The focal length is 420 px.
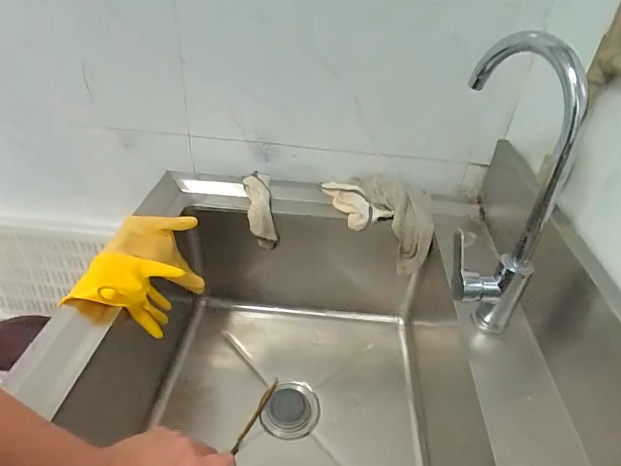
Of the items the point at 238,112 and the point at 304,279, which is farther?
the point at 304,279

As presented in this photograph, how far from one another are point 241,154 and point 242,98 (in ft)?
0.702

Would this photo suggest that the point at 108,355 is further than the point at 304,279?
No

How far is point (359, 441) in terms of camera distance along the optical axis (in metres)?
0.754

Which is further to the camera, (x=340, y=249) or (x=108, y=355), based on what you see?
(x=340, y=249)

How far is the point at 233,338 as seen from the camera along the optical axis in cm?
92.4

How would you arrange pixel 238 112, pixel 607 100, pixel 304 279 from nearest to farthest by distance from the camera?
pixel 607 100
pixel 238 112
pixel 304 279

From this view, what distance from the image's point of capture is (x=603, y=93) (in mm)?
526

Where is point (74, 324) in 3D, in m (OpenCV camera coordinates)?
(-0.352, 0.136, 0.620)

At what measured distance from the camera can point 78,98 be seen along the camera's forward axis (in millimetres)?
894

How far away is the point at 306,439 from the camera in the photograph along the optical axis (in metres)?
0.765

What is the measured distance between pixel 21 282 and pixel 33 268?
0.075 m

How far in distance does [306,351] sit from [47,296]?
80.7 centimetres

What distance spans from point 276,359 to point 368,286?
0.911ft

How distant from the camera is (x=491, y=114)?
900 millimetres

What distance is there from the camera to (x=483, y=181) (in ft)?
2.991

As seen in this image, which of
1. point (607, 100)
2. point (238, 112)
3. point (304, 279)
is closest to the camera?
point (607, 100)

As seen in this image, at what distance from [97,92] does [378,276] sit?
0.723 m

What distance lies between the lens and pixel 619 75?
20.06 inches

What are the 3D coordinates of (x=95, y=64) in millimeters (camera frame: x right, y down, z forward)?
(-414, -325, 801)

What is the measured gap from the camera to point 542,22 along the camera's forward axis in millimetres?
791

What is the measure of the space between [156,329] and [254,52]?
0.459m

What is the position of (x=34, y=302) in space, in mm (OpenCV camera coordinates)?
(-808, 205, 1216)
